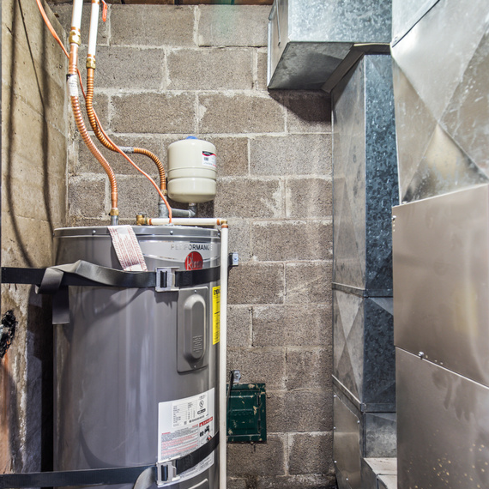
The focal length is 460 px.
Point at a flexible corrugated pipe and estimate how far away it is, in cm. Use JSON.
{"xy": [106, 138], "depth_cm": 171.0}
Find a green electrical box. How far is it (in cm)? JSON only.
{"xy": [246, 413], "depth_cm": 214.7}
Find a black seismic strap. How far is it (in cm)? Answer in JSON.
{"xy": [104, 278], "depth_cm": 134.1}
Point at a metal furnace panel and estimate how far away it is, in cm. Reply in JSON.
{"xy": [446, 282], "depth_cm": 117.9}
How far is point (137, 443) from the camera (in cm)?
141.1
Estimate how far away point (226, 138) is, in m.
2.119
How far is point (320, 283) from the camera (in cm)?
216.7
